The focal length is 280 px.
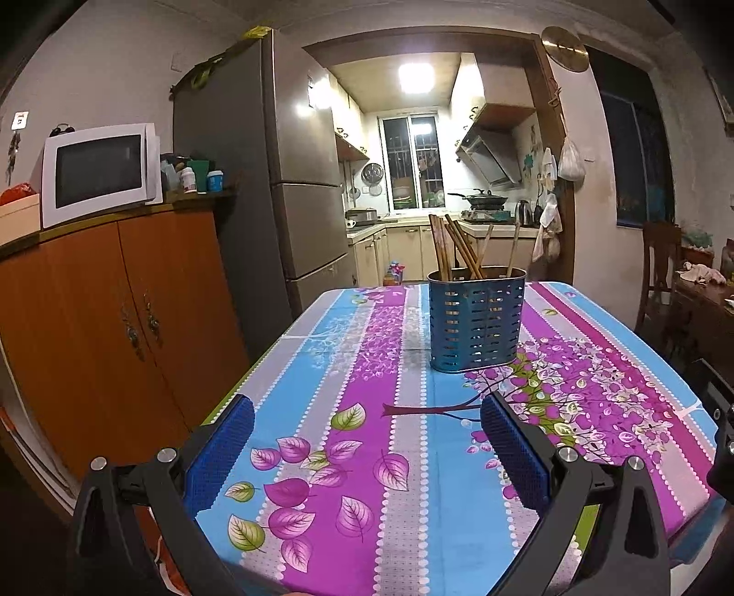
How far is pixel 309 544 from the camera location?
0.18 m

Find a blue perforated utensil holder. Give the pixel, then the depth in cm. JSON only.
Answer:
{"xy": [477, 318], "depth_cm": 37.6}

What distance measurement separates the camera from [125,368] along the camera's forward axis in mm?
529

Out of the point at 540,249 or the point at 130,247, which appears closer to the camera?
the point at 130,247

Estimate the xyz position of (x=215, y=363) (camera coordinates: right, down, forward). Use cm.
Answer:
(-53.4, 18.2, 89.5)

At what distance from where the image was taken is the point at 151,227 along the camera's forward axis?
61.4 centimetres

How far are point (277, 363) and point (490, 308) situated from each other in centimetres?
37.4

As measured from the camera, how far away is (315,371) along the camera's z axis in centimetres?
46.0

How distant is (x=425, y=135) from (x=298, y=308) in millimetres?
3374

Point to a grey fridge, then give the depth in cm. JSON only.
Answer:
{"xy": [275, 183], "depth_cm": 87.9}

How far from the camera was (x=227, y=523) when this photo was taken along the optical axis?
0.641ft

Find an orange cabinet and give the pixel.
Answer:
[114, 321]

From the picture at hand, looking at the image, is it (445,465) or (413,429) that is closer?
(445,465)

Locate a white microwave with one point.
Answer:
(98, 172)

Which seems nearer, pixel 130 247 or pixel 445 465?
pixel 445 465

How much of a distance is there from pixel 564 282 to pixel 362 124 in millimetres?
2938

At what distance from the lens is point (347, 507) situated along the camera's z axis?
22.1 centimetres

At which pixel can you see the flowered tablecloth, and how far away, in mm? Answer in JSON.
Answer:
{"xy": [367, 375], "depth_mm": 433}

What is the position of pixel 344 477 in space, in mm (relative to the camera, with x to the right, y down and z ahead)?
(-22, 171, 257)

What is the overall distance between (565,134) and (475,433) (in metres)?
1.72

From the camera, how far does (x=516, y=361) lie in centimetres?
40.9

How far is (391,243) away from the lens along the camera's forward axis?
3.27 m
